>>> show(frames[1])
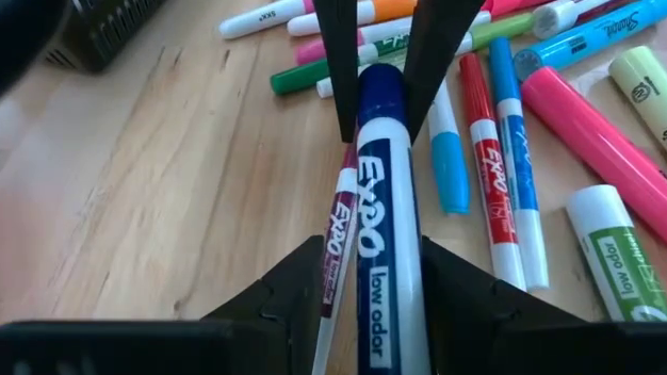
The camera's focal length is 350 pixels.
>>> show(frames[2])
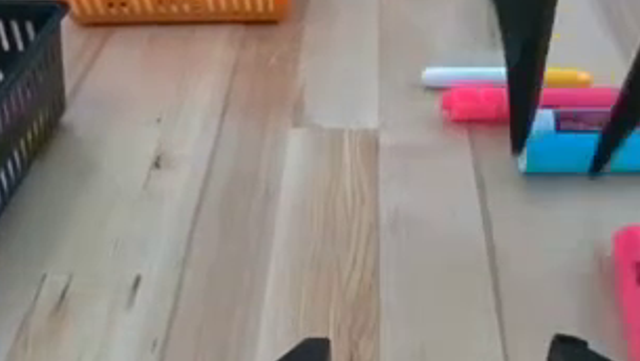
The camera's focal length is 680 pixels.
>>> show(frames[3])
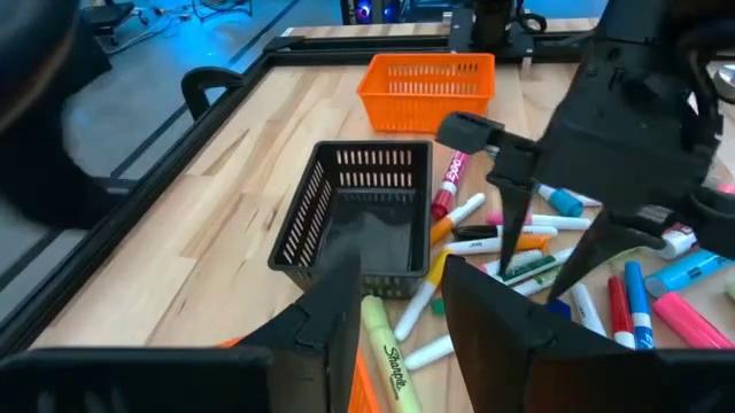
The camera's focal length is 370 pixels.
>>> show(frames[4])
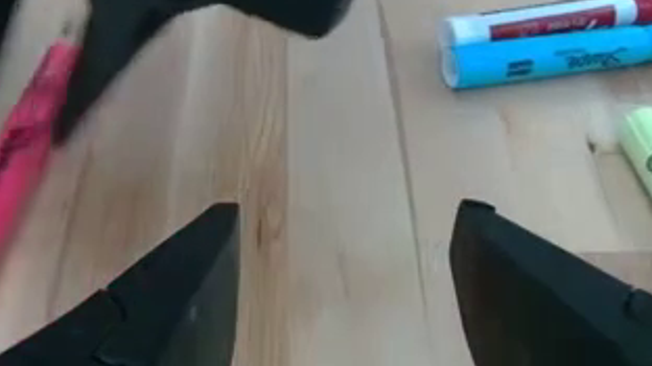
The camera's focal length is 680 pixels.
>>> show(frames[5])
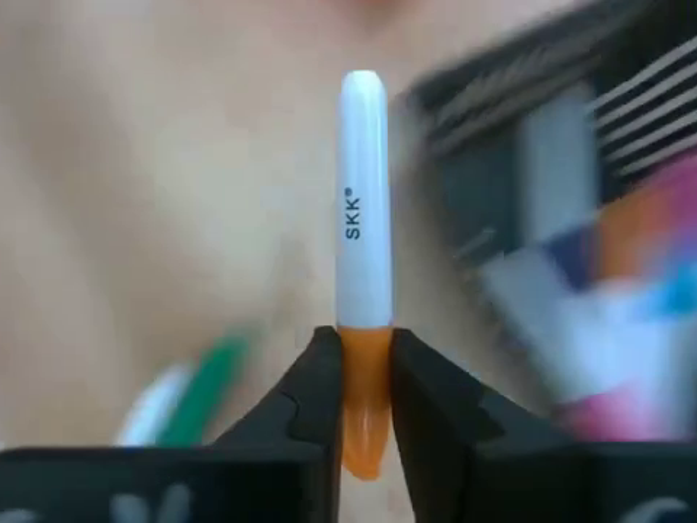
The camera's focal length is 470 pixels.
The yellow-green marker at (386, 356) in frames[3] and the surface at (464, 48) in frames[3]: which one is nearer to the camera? the yellow-green marker at (386, 356) in frames[3]
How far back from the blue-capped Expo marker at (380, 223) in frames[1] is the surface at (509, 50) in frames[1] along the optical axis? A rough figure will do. ~10 cm
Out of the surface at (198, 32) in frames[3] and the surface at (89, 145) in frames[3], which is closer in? the surface at (89, 145) in frames[3]
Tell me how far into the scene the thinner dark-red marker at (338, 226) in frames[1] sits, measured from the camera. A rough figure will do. ~13 cm
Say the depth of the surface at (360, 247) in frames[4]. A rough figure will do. ~24 cm
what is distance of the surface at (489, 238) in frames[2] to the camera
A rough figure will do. ~28 cm
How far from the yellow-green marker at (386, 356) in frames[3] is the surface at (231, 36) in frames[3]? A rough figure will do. ~382 cm
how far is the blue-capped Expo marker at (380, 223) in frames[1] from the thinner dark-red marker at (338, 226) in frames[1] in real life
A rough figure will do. ~5 cm
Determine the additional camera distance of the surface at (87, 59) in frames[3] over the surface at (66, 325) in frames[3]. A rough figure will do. ~266 cm
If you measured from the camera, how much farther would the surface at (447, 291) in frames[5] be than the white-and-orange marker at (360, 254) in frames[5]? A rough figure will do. ~7 cm
